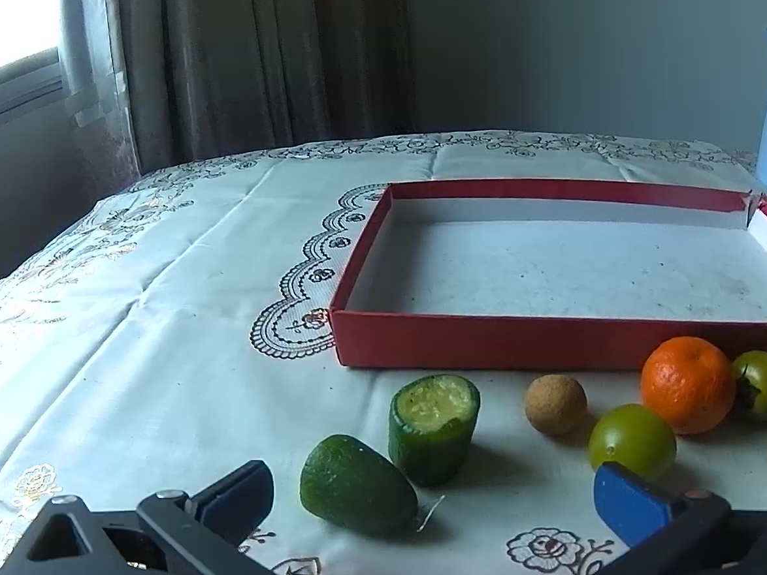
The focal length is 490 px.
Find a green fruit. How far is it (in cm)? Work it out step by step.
Position in the image: (351, 487)
Edge pixels: (304, 462), (416, 515)
Apparent size = sqrt((416 - 304)^2 + (515 - 462)^2) = 124 px
Actual size ≈ 4.3 cm
Depth = focal length * actual size / apparent size = 490 * 4.3 / 124 = 17.0 cm
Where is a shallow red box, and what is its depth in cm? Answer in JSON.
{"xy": [537, 275], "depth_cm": 30.7}
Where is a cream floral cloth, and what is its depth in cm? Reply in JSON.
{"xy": [159, 349], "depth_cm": 27.0}
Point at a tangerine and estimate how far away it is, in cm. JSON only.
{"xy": [685, 378], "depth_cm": 18.2}
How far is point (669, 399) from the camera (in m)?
0.184
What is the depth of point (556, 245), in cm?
33.8
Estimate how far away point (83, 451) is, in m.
0.201
